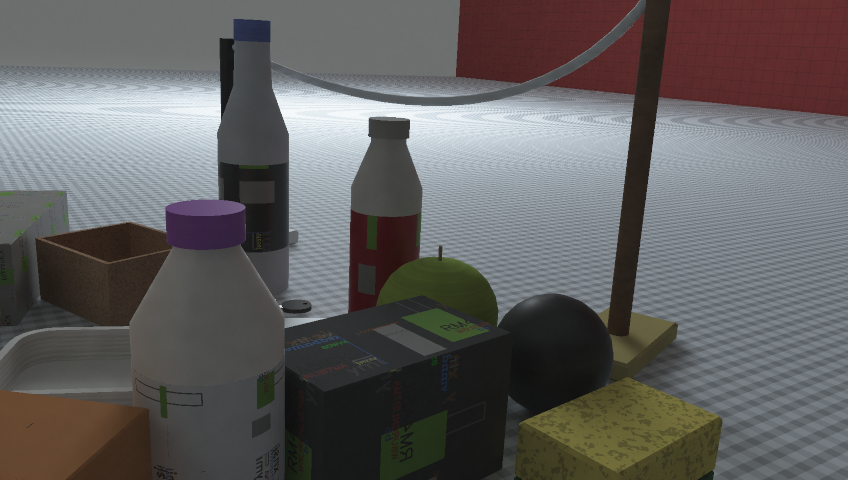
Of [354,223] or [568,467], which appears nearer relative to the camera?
[568,467]

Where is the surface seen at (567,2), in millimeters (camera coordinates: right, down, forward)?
(945, -1565, 4832)

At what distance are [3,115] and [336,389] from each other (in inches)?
74.49

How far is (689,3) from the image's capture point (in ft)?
13.320

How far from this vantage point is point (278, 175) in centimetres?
62.1

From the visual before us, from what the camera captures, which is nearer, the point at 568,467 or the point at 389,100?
the point at 568,467

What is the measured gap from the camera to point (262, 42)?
601 mm

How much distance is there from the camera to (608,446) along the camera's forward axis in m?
0.347

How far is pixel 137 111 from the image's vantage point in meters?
2.100

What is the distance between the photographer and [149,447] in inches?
11.13

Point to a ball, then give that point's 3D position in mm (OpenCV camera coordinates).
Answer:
(556, 351), at (75, 63, 417)

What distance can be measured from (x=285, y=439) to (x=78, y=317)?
0.321 m

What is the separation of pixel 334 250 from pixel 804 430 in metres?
0.486

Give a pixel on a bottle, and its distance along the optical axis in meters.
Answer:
[210, 353], 0.270 meters

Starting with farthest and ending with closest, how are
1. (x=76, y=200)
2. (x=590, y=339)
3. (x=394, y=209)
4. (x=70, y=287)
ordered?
(x=76, y=200) → (x=70, y=287) → (x=394, y=209) → (x=590, y=339)

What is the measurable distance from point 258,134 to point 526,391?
1.035 feet

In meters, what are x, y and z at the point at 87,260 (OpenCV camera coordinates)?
(-0.253, 0.015, 0.551)

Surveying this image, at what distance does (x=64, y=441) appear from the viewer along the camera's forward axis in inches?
9.97

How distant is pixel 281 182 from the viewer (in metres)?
0.626
